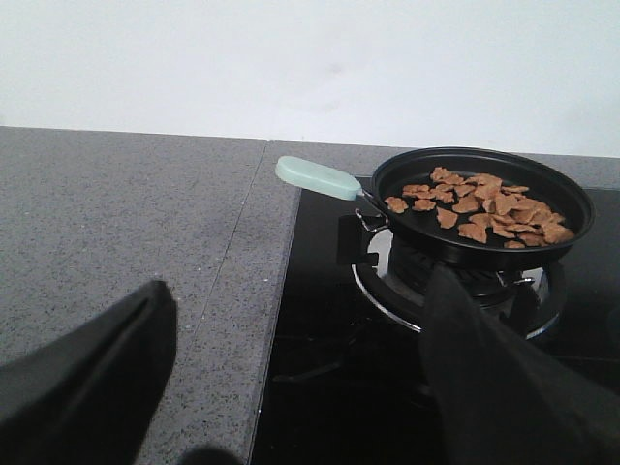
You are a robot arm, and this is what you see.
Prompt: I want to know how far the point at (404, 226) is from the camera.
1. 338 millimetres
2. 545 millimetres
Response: 1

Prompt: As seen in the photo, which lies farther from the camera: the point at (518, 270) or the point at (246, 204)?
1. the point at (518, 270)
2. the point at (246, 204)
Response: 2

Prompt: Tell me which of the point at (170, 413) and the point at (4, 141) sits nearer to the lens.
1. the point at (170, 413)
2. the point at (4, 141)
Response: 1

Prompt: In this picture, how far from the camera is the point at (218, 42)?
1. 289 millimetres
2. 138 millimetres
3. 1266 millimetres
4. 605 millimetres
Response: 4

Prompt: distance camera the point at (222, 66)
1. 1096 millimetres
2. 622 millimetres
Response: 2

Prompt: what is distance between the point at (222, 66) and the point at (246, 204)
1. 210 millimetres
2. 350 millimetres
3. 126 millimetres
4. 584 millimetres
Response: 1

